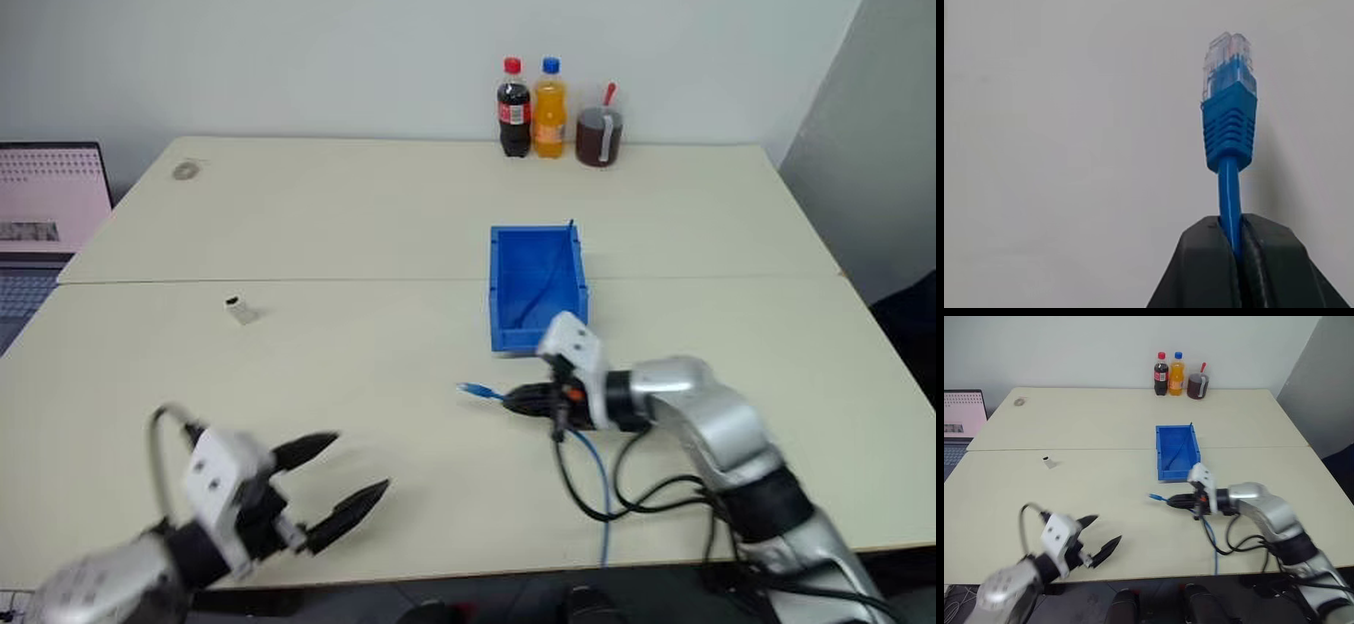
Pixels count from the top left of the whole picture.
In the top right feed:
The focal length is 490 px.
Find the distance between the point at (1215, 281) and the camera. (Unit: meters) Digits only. 0.069
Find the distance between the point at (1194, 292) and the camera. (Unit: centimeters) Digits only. 6.7
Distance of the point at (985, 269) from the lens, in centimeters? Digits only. 16.0
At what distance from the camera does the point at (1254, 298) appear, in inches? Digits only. 2.7
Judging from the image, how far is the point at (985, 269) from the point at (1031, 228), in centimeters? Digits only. 1.9
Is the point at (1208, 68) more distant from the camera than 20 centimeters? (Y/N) N
